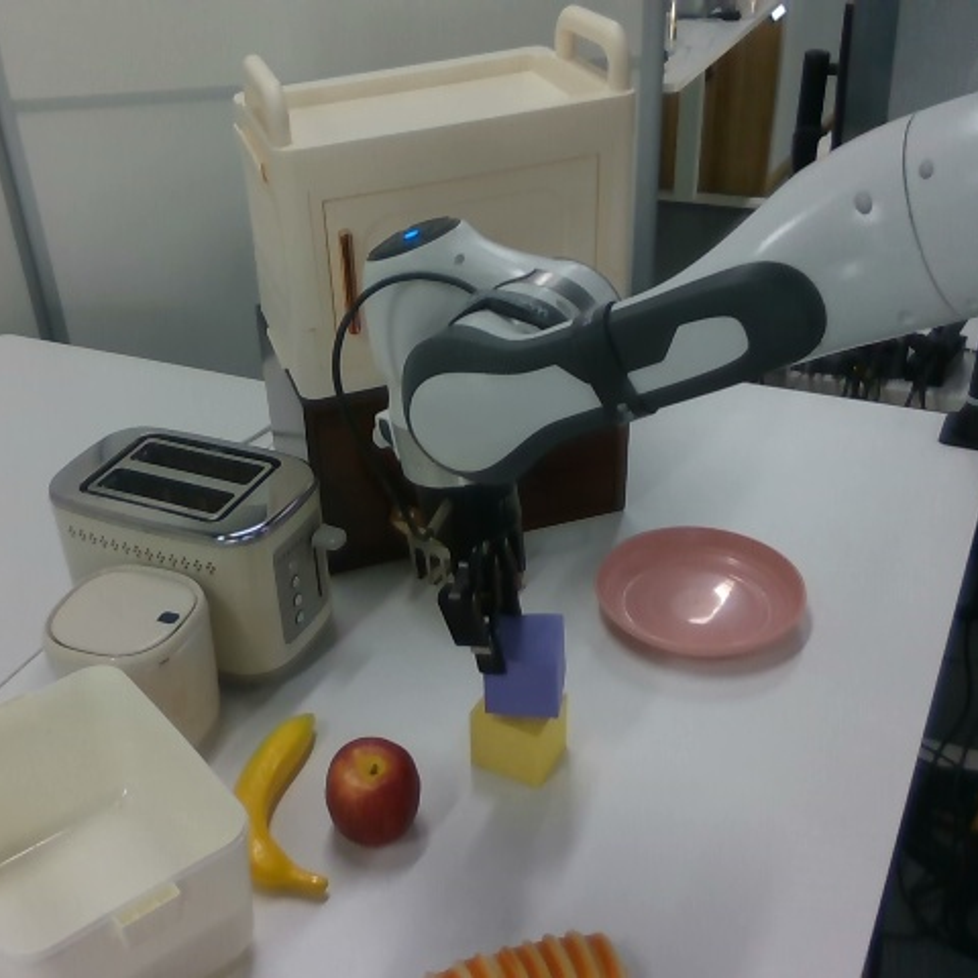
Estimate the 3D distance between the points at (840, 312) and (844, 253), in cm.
3.0
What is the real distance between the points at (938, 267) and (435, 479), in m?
0.374
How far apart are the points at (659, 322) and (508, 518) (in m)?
0.284
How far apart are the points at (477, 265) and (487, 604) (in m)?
0.272
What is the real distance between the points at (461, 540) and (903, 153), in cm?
41.0
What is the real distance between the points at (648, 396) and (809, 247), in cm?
11.2
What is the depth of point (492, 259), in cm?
80.7
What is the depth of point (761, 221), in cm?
65.0
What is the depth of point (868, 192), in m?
0.616
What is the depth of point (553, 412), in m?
0.708
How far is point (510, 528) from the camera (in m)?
0.919
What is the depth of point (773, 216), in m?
0.645
